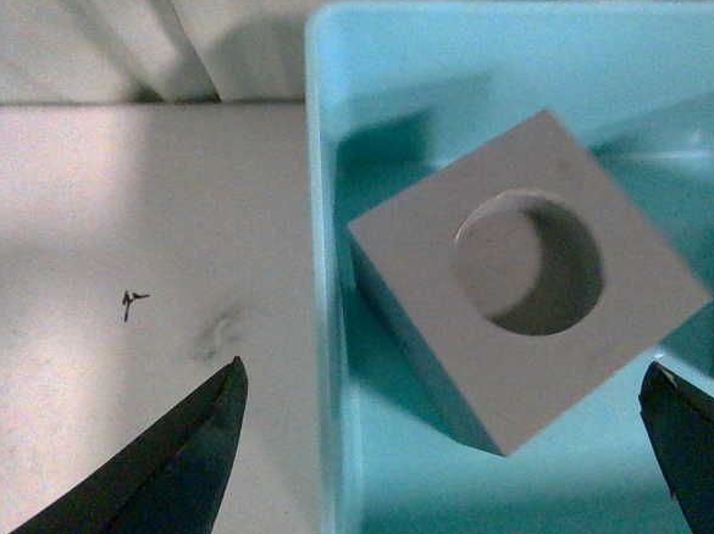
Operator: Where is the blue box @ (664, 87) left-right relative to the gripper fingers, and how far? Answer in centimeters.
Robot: Right 11.7 cm.
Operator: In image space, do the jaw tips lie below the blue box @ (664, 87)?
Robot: Yes.
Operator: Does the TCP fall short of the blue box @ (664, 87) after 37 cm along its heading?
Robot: No.
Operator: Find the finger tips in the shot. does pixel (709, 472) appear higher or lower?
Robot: Lower.
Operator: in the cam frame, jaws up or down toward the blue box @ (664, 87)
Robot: Up.
